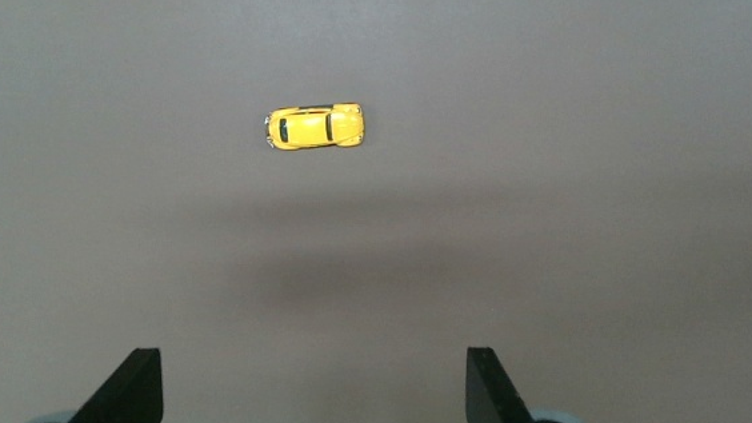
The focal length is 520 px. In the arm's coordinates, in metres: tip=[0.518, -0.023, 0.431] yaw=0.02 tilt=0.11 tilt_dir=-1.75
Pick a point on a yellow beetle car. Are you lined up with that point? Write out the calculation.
Yellow beetle car: pixel (336, 124)
Spot straight below the gripper: (347, 142)
Gap right in the picture ≈ -0.012 m
Gap up in the picture ≈ 0.021 m
Picture right, in the arm's axes = (cos(yaw), sin(yaw)) = (cos(0.02), sin(0.02)) = (1.000, 0.020)
Picture up, in the arm's axes = (-sin(yaw), cos(yaw)) = (-0.020, 1.000)
Move = gap right * picture right + gap up * picture up = -0.012 * (1.000, 0.020) + 0.021 * (-0.020, 1.000) = (-0.012, 0.021) m
Goal = tip + move = (0.518, -0.023) + (-0.012, 0.021) = (0.506, -0.002) m
Distance to move = sqrt((-0.012)^2 + 0.021^2) = 0.024 m
Lined up (within 0.02 m)? 0.024 >= 0.02, so no
